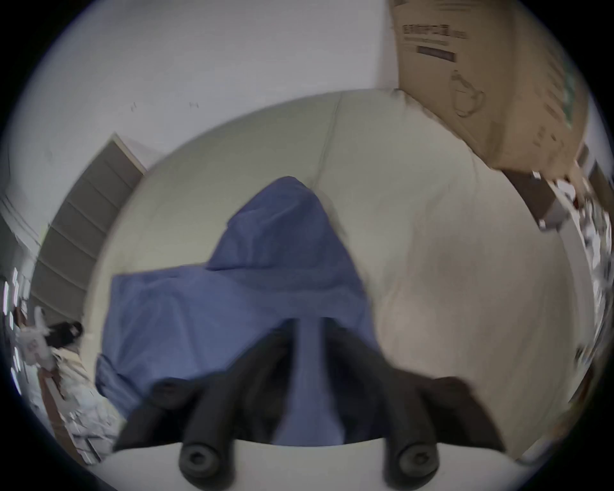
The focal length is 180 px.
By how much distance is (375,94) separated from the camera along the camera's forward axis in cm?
48.7

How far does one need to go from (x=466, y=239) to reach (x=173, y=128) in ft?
3.850

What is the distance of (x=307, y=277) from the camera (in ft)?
0.710

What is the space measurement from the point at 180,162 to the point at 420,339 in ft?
2.651

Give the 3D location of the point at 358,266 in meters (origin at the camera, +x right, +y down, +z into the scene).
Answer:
(0.060, 0.024, 0.205)

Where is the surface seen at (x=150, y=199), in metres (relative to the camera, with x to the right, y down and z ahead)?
(-0.520, -0.153, 0.445)

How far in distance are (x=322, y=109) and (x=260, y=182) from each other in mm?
358

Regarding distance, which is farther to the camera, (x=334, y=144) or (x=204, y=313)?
(x=334, y=144)

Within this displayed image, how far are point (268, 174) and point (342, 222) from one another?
0.185 meters

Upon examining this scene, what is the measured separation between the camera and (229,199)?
0.318 metres

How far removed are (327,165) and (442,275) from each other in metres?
0.255

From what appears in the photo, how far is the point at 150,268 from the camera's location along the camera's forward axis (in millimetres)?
284

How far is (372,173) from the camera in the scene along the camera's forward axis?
27.6 cm

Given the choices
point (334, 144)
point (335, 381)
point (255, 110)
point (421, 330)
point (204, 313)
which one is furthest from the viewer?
point (255, 110)

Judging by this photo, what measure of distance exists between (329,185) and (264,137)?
288 mm

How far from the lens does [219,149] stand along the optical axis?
46.4 centimetres

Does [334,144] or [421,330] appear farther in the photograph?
[334,144]

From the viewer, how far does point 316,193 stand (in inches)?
10.81

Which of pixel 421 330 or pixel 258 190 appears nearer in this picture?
pixel 421 330

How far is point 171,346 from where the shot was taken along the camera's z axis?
0.715 feet

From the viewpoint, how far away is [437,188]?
23.5 centimetres

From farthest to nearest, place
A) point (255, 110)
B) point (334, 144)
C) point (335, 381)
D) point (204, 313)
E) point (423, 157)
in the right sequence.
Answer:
point (255, 110)
point (334, 144)
point (423, 157)
point (204, 313)
point (335, 381)

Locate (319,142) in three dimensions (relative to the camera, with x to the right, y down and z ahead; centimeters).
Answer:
(2.7, -22.4, 35.3)
